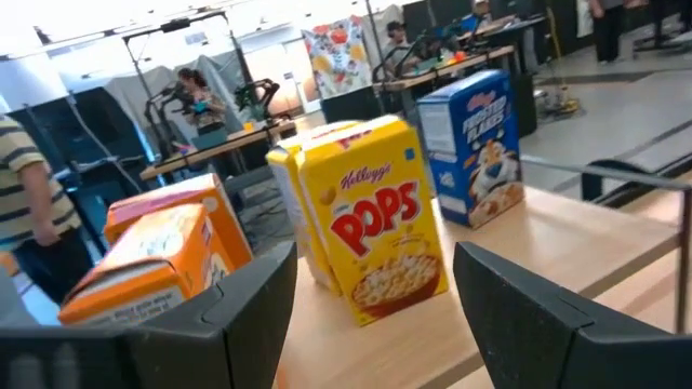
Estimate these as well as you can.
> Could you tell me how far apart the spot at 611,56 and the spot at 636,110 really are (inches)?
91.9
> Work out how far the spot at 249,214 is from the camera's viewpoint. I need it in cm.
338.3
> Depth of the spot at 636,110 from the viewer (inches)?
131.5
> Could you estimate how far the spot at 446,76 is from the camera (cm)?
358.5
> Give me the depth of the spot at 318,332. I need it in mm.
249
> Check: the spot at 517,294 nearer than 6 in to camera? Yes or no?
yes
